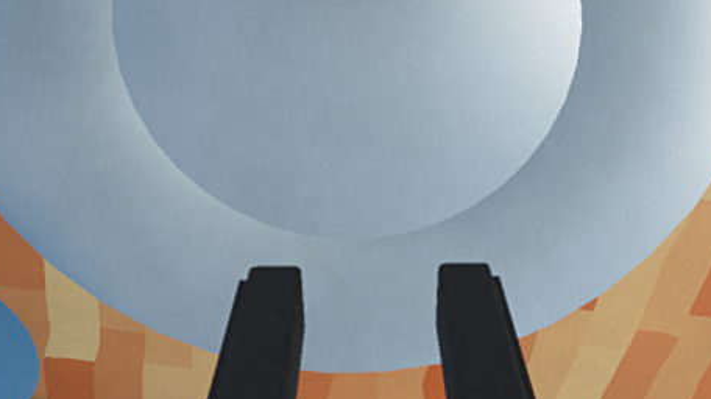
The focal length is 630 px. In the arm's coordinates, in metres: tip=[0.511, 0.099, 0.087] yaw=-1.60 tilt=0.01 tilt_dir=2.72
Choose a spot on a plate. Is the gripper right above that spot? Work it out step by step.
Plate: pixel (339, 10)
Going straight down, the gripper lands at: (368, 64)
Gap right in the picture: about -0.008 m
Gap up in the picture: about 0.017 m
Picture right, in the arm's axes = (cos(yaw), sin(yaw)) = (cos(-1.60), sin(-1.60)) = (-0.029, -1.000)
Picture up, in the arm's axes = (-sin(yaw), cos(yaw)) = (1.000, -0.029)
Move = gap right * picture right + gap up * picture up = -0.008 * (-0.029, -1.000) + 0.017 * (1.000, -0.029) = (0.017, 0.008) m
Goal = tip + move = (0.511, 0.099) + (0.017, 0.008) = (0.528, 0.107) m
Length of the move = sqrt(0.017^2 + 0.008^2) = 0.019 m
Lined up (within 0.02 m)? 0.019 < 0.02, so yes
